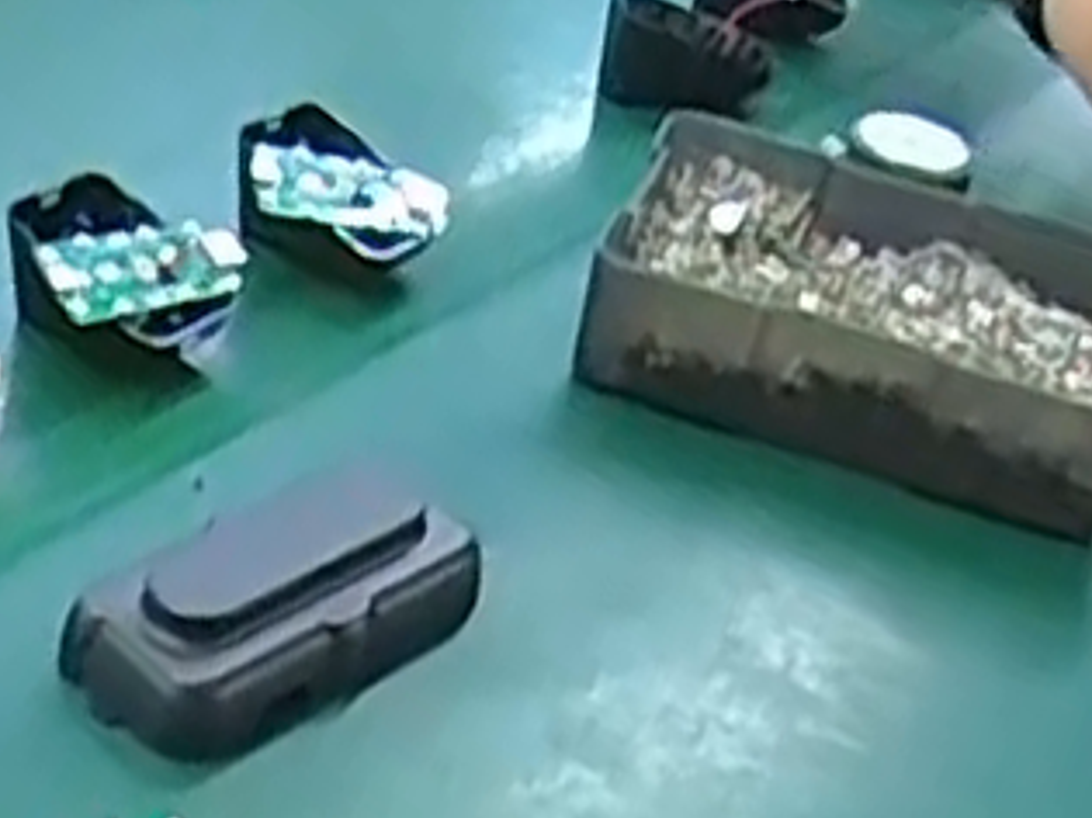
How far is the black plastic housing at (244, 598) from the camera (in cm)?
49.9
